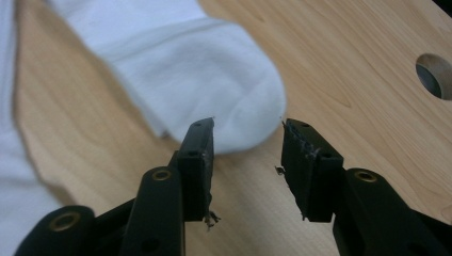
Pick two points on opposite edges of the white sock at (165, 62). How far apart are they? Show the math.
Real size ≈ 8.2 cm
Opposite edges: (128, 93), (217, 20)
Apparent size = √((217 - 128)² + (93 - 20)²) = 115 px
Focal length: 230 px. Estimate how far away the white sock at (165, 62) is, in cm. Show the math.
Depth = focal length × real size / apparent size = 230 × 8.2 / 115 = 16.4 cm
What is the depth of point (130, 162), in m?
0.14
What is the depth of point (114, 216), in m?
0.06
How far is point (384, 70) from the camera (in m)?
0.20
